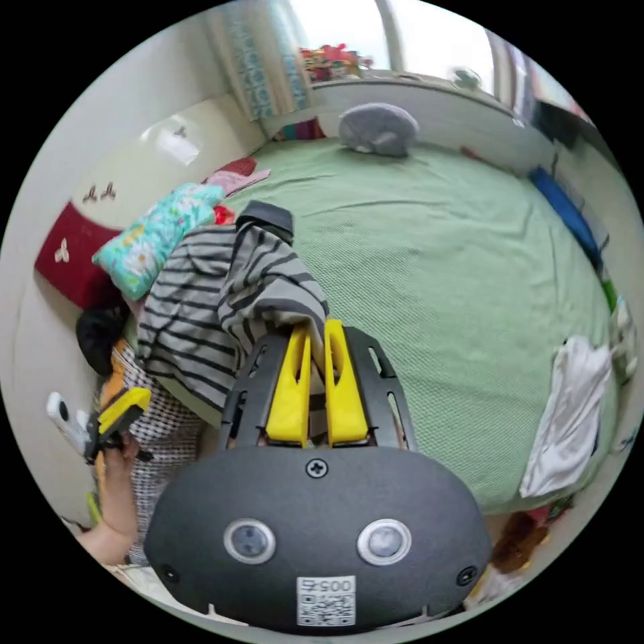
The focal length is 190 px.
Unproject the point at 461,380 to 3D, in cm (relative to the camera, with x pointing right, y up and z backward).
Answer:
(22.9, -8.8, -25.4)

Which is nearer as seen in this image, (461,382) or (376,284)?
(461,382)

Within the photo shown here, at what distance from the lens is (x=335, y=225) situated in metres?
0.452

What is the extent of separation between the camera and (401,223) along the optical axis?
0.418m

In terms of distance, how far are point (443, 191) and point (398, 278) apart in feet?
1.549

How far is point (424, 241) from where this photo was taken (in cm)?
38.0

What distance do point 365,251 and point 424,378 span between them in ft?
0.946

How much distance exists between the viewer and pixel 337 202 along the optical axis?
0.495 metres

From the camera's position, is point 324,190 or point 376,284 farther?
point 324,190

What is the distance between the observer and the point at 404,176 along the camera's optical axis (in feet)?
1.782

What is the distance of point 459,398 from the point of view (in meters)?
0.245

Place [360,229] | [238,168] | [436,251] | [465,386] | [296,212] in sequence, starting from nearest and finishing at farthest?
[465,386] → [436,251] → [360,229] → [296,212] → [238,168]

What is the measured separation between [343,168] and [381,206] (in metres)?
0.360

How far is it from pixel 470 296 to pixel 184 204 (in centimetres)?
87.2

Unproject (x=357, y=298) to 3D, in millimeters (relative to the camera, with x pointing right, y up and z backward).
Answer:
(65, 56, -359)

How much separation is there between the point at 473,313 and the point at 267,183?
0.886m

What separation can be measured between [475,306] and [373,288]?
0.211m

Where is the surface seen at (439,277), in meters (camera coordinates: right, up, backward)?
(0.236, 0.103, -0.336)

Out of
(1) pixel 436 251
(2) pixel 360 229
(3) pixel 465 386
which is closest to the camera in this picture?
(3) pixel 465 386

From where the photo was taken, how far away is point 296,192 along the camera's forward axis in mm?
571

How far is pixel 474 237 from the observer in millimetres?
358

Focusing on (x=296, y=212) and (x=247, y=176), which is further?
(x=247, y=176)

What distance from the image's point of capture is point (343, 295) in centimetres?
36.7
